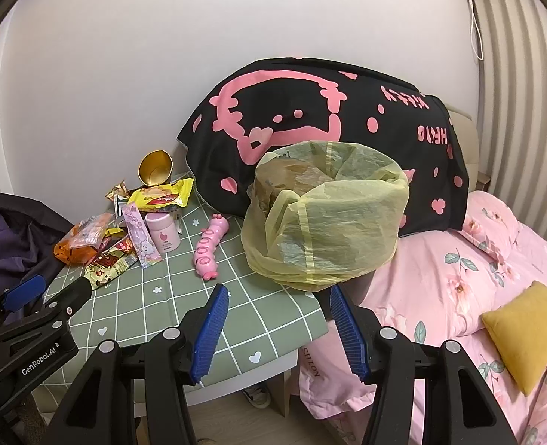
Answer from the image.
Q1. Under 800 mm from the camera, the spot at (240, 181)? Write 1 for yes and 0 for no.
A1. 1

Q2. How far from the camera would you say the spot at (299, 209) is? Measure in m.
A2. Roughly 0.239 m

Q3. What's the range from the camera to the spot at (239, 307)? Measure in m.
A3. Roughly 0.275 m

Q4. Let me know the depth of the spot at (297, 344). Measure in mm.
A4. Roughly 253 mm

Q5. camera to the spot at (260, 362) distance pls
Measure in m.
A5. Roughly 0.232 m

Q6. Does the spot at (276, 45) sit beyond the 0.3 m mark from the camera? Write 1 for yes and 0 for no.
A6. 1

